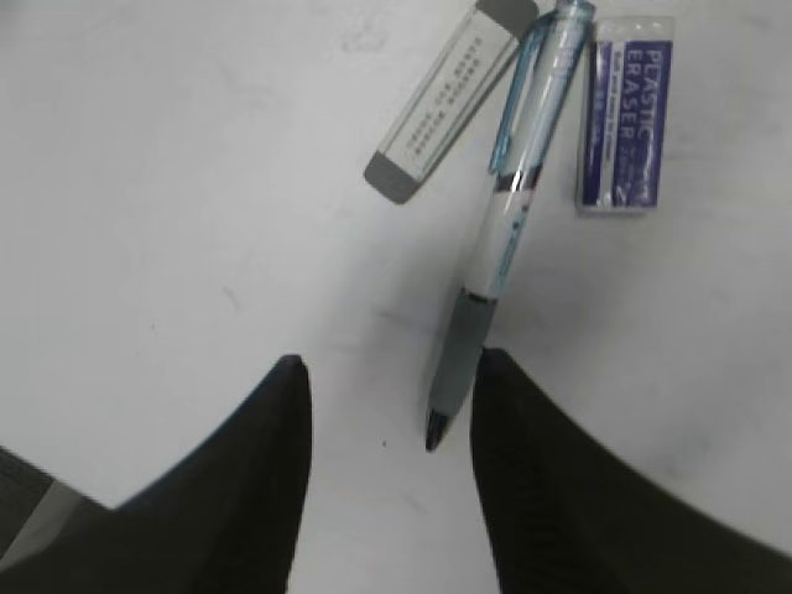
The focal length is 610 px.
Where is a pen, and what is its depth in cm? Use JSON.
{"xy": [514, 223], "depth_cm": 17.6}
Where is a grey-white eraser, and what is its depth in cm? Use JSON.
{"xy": [444, 104], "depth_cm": 16.4}
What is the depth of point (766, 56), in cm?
16.4
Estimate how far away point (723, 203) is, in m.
0.174
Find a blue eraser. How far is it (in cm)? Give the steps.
Position in the image: (628, 118)
Endpoints: (586, 110), (665, 118)
Size in pixels = √((665 - 586)² + (118 - 110)²) = 79 px
Real size ≈ 2.0 cm
Depth = focal length · real size / size in pixels = 610 · 2.0 / 79 = 15.4 cm
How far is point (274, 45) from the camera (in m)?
0.175
